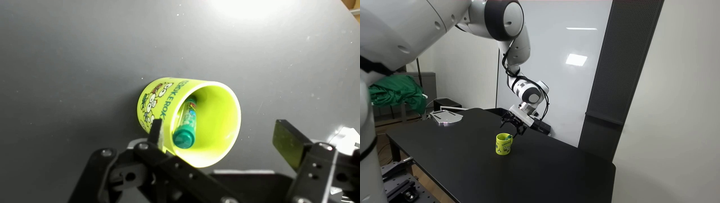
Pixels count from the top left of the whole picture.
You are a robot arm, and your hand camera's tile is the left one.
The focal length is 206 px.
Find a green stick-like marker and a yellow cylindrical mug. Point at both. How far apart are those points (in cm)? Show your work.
Green stick-like marker: at (187, 125), depth ≈ 18.0 cm
Yellow cylindrical mug: at (182, 88), depth ≈ 19.2 cm
Offset in the image plane ≈ 3.4 cm
Depth offset = 19.2 - 18.0 = 1.2 cm
Straight-line distance = √(offset in the image plane² + depth offset²) = √(3.4² + 1.2²) = 3.6 cm
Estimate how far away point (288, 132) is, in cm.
14.0
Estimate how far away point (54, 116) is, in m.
0.217
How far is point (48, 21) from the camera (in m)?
0.202
